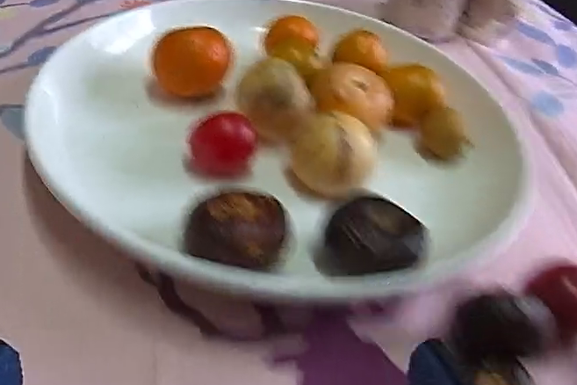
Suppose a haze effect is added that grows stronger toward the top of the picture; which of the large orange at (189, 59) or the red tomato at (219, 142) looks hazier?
the large orange

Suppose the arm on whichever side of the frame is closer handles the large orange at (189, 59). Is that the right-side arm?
no

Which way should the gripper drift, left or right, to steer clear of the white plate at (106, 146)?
right

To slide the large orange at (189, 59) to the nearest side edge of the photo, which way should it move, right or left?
left

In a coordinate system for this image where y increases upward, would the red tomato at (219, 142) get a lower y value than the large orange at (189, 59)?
yes

